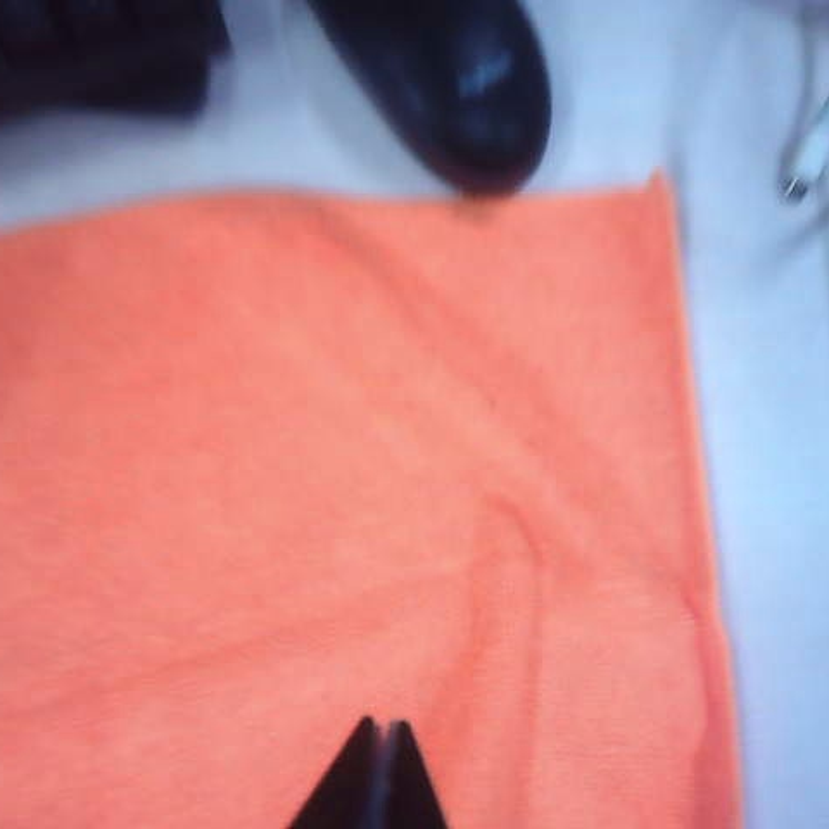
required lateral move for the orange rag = left
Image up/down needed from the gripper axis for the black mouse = up
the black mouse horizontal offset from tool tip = 0.6 centimetres to the right
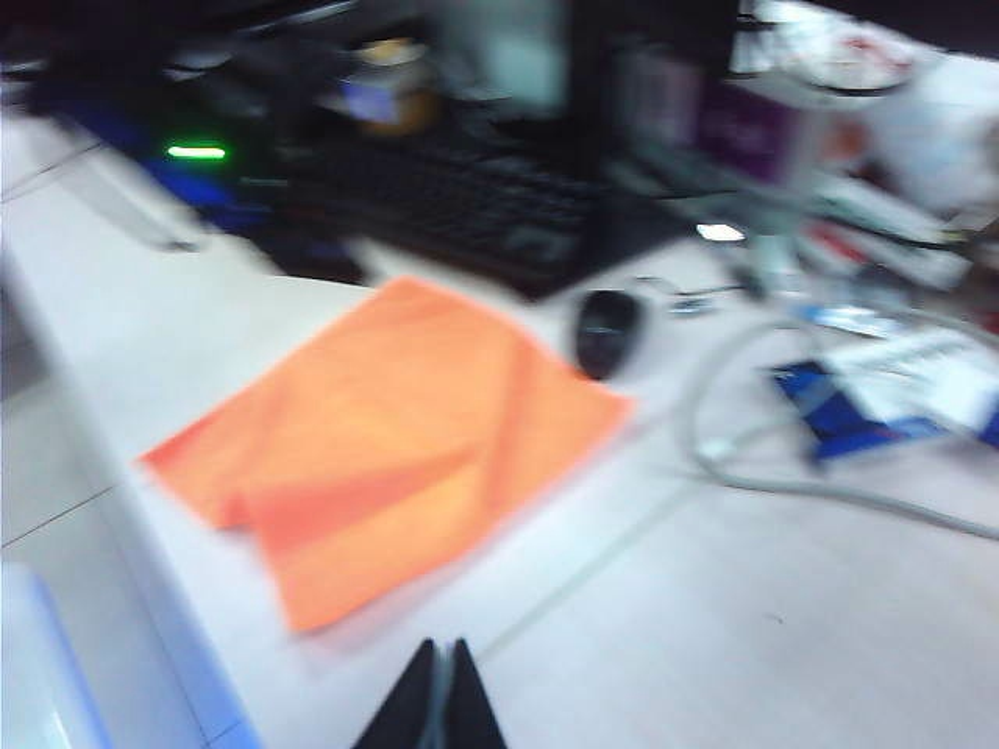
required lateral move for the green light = left
